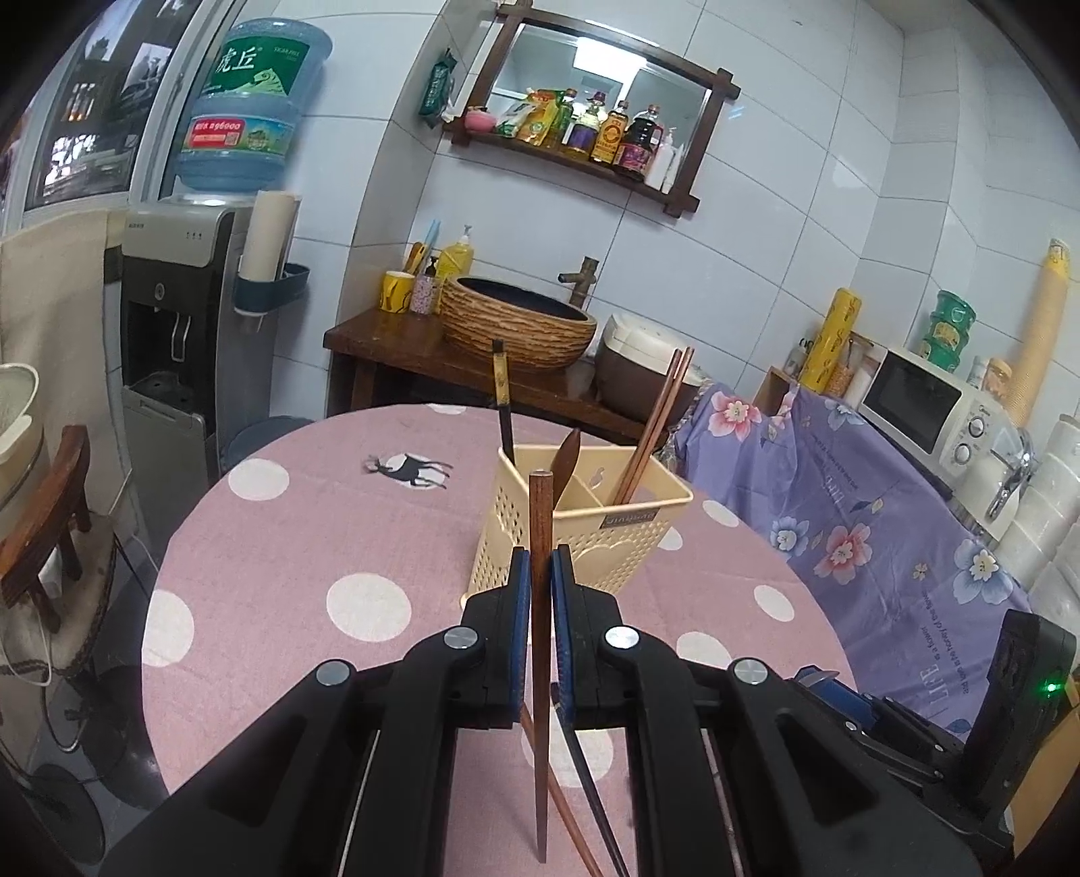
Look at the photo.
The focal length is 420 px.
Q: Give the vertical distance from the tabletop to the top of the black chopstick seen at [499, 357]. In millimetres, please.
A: Its top is 214 mm up.
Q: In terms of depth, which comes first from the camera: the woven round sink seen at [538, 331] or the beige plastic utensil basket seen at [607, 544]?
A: The beige plastic utensil basket, I think.
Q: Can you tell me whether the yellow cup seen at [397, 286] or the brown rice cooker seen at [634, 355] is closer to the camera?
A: Closer: the brown rice cooker
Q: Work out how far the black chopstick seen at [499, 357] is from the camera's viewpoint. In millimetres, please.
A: Maybe 247 mm.
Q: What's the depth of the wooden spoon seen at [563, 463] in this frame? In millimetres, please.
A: About 293 mm from the camera.
